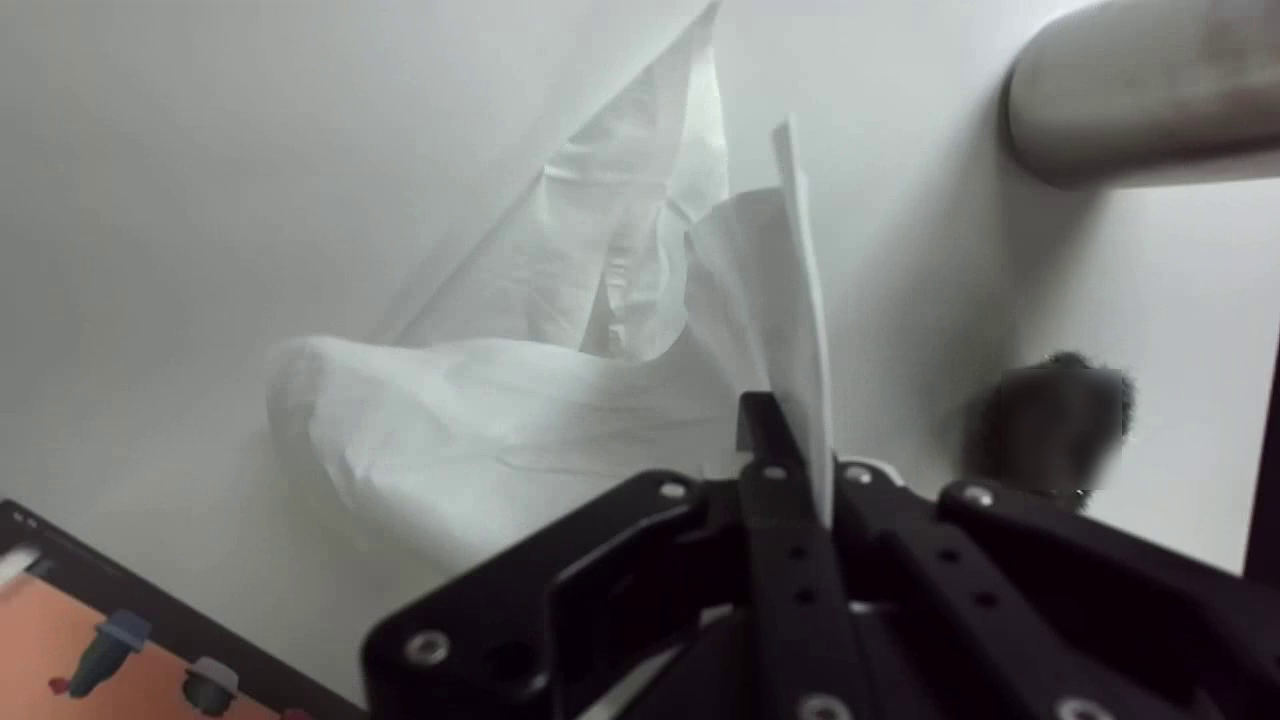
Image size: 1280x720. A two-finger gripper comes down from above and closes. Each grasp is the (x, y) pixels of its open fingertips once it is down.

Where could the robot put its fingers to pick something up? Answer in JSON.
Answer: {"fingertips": [[1054, 351], [1058, 500]]}

